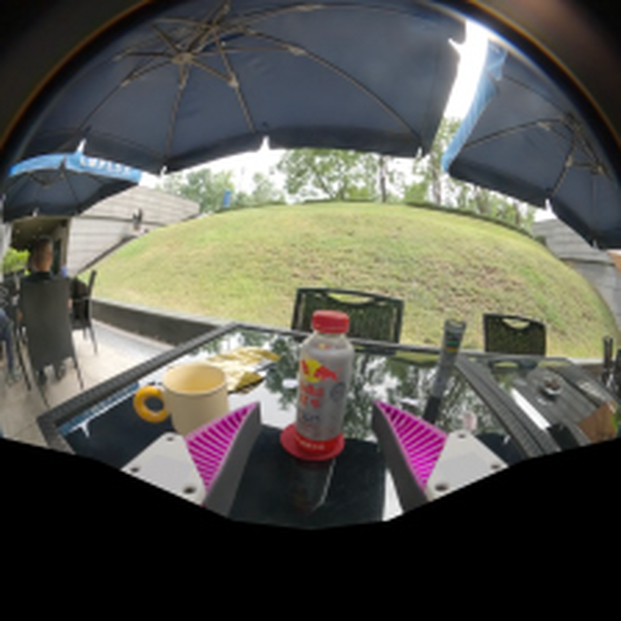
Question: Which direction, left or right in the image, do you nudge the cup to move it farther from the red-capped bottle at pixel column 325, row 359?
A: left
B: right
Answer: A

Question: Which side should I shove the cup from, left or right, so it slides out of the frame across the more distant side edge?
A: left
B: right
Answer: A

